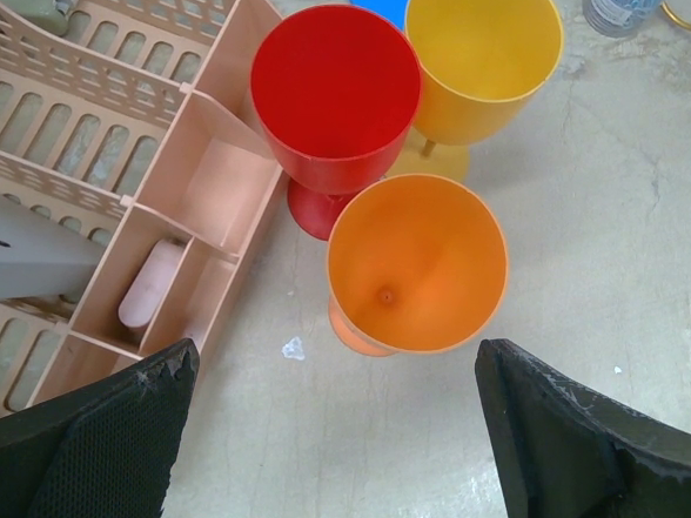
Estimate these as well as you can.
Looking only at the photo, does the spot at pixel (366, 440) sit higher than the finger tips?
No.

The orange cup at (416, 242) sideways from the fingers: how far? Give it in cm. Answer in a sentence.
The lateral move that lines the hand up with the orange cup at (416, 242) is 3.2 cm to the right.

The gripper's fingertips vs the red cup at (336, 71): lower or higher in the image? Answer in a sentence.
The gripper's fingertips are lower in the image.

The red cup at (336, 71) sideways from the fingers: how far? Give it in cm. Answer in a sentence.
The lateral move that lines the hand up with the red cup at (336, 71) is 1.2 cm to the left.

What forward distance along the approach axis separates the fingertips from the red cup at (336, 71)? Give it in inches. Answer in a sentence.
Depth-wise, along the approach, the red cup at (336, 71) lies in front of the fingers by 6.9 in.

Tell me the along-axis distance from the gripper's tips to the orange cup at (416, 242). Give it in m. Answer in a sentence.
The approach depth from the fingertips to the orange cup at (416, 242) is about 0.127 m.

